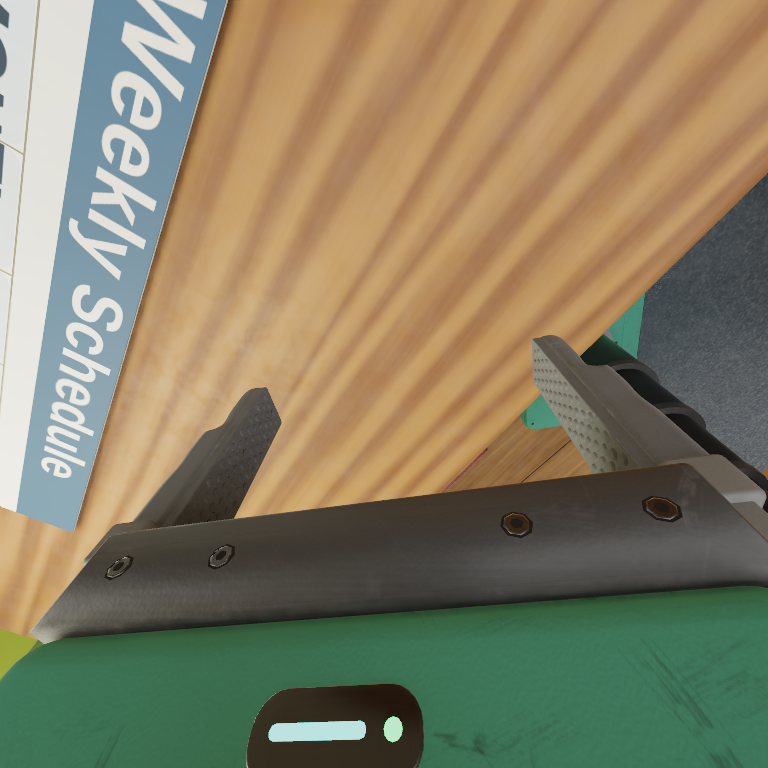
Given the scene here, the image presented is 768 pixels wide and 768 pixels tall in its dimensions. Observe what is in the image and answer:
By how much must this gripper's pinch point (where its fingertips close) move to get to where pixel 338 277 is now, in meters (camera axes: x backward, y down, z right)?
(-0.228, -0.113, -0.054)

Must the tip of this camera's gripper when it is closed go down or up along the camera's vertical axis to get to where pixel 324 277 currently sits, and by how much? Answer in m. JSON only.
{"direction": "up", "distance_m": 0.113}

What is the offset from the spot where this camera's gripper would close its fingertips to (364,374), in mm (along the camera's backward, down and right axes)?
(-285, -12, -29)

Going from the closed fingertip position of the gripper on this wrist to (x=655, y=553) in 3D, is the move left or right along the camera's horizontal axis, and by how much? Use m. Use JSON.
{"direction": "right", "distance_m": 0.031}

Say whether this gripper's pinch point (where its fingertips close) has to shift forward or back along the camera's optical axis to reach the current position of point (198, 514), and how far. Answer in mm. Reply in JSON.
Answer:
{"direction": "back", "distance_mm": 51}

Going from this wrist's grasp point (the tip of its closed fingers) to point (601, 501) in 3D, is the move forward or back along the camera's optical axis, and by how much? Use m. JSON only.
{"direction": "back", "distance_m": 0.097}

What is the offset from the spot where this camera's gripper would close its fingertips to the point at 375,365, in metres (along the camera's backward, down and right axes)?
(-0.279, -0.022, -0.016)

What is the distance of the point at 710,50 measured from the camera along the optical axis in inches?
11.10

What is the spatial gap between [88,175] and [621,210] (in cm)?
50.0

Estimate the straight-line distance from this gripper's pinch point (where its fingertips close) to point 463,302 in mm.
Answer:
265

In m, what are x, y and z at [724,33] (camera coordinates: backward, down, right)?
(-0.277, -0.271, 0.263)

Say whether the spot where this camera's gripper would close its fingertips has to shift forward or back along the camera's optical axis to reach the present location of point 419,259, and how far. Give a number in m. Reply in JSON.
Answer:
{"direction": "forward", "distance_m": 0.216}

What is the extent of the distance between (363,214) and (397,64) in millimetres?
116

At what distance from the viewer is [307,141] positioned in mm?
322

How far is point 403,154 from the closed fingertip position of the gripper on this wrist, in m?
0.269

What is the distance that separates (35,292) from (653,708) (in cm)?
55.6

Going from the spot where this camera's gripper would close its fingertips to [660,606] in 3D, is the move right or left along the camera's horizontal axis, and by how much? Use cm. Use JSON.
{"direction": "right", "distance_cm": 2.7}

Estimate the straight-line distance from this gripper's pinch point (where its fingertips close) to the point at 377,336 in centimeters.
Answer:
26.6

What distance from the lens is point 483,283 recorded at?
378 mm

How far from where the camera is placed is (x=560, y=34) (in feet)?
0.921
